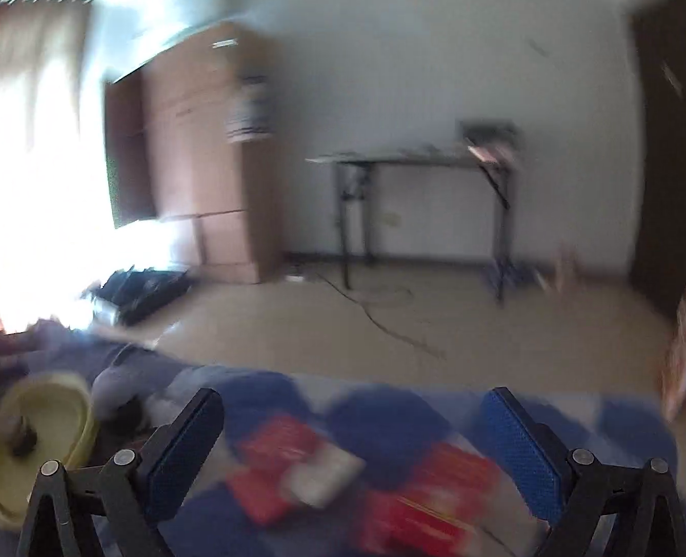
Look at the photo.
depth of the spot at pixel (516, 55)
Answer in meters. Digits only. Answer: 1.47
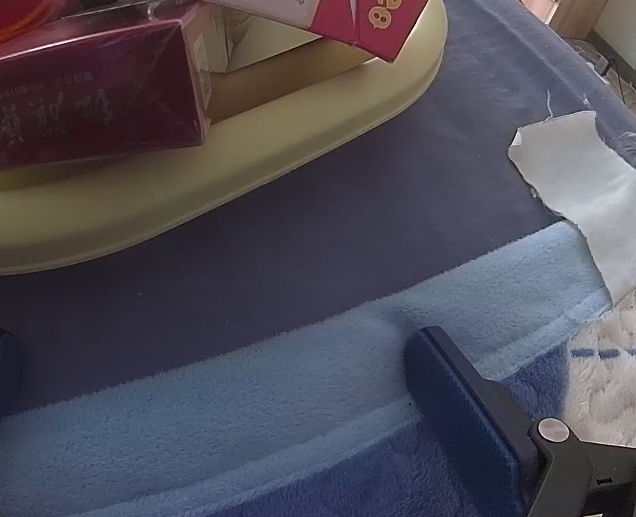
depth of the spot at pixel (447, 212)
Answer in meters. Digits only. Answer: 0.19
